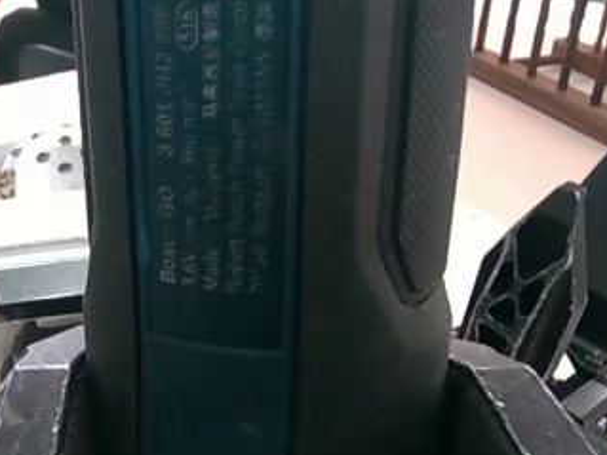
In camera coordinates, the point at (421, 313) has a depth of 0.070 m.
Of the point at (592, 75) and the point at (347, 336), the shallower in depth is the point at (347, 336).
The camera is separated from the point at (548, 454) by 0.068 m.
